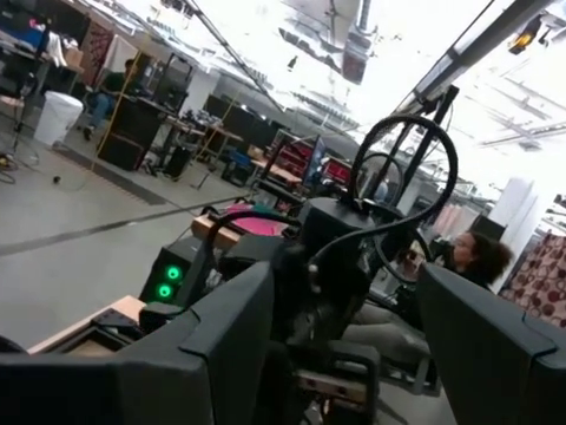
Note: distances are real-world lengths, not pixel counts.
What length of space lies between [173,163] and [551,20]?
4657mm

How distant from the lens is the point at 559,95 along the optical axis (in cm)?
335.2

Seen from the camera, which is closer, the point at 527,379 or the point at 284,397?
the point at 527,379

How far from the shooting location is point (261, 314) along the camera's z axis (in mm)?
87

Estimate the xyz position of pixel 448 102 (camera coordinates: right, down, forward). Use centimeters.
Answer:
(72.3, -48.1, 161.2)

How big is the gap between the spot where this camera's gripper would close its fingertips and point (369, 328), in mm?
1960

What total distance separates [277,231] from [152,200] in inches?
121.19

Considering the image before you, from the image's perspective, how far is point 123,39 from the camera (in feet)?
16.598

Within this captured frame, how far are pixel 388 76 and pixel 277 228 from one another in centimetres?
357.1

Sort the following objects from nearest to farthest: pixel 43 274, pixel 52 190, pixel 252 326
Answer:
pixel 252 326 → pixel 43 274 → pixel 52 190

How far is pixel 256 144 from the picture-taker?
18.389 feet

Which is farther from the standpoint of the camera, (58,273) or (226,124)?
(226,124)

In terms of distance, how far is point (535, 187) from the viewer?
14.640 ft

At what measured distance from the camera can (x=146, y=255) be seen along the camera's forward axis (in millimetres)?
3224

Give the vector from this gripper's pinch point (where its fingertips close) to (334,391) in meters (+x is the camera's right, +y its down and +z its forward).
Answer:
(0.014, 0.097, 0.137)

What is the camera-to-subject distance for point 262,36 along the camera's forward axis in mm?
5209

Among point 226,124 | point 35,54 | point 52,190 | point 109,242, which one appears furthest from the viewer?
point 226,124

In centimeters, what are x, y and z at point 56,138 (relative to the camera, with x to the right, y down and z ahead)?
(-263.1, -85.7, 466.0)

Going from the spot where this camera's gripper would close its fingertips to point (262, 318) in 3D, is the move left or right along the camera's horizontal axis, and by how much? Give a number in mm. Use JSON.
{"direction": "left", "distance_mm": 24}

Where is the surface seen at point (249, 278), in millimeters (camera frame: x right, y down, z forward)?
(-8, 16, 92)

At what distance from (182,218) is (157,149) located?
144.1cm

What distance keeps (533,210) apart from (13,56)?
229.91 inches

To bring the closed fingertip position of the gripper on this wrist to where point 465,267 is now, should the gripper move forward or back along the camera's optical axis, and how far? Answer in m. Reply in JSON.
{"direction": "forward", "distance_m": 1.636}

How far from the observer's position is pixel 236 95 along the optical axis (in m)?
5.484

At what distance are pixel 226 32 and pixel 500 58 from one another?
3518 millimetres

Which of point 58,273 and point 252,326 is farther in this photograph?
point 58,273

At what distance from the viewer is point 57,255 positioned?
2623 mm
